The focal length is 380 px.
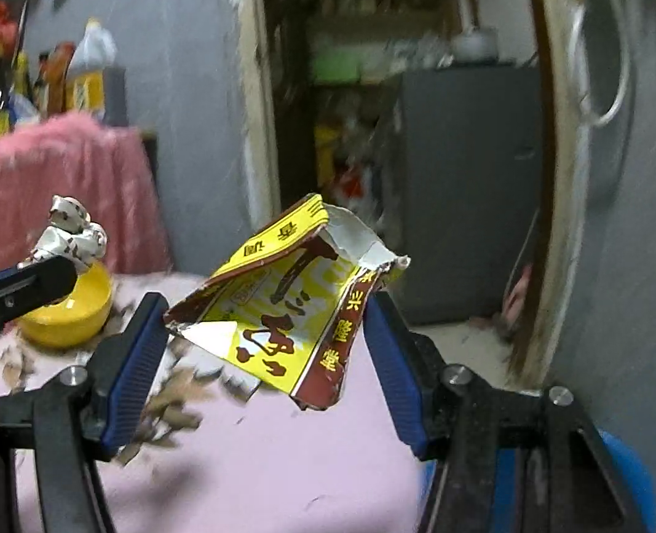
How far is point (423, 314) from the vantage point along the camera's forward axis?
129.1 cm

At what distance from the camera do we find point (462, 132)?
1030 millimetres

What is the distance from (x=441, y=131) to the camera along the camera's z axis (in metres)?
1.029

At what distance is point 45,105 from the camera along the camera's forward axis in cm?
57.8

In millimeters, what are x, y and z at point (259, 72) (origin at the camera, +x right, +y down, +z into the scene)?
(-131, -393, 689)

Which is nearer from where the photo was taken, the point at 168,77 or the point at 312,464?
the point at 312,464

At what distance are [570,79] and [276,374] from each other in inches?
34.00

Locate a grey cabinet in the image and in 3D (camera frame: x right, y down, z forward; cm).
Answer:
(466, 185), at (43.1, -23.2, 108.9)

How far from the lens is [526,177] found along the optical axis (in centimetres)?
107.1

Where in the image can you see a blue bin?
(632, 480)

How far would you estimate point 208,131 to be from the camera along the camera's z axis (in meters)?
0.729

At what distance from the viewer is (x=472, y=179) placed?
108.1cm

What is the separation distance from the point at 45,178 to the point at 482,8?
5.984 ft

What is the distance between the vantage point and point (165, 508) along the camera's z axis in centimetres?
21.8

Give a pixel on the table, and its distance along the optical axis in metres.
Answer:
(269, 492), 0.244 metres

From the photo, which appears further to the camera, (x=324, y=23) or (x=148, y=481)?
(x=324, y=23)

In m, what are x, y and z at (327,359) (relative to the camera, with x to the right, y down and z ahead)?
(0.000, 0.028, 0.111)

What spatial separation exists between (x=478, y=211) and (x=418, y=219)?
0.199 meters

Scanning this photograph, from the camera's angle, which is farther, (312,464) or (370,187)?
(370,187)

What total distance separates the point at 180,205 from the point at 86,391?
31.30 inches

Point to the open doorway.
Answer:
[367, 62]
